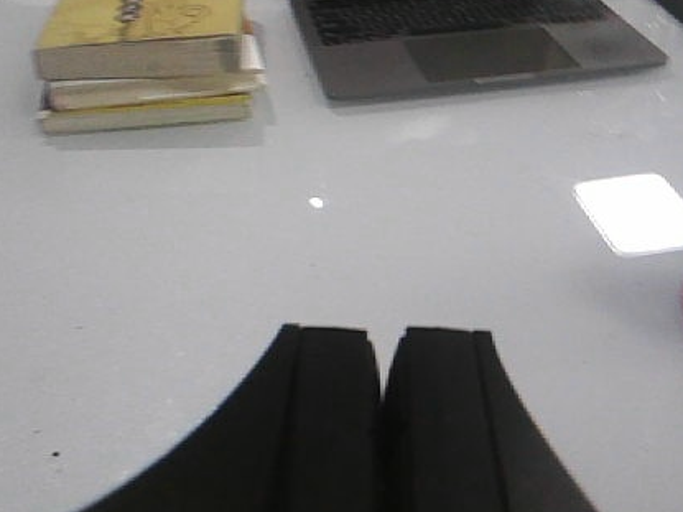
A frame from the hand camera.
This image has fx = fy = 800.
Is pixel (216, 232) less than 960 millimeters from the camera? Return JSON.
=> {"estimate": true}
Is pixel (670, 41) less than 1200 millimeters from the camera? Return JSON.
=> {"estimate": true}
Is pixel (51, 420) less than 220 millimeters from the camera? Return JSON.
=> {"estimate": false}
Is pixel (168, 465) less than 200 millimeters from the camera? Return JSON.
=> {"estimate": true}
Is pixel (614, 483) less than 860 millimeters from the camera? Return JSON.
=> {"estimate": true}
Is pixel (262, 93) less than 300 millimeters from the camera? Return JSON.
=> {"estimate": false}
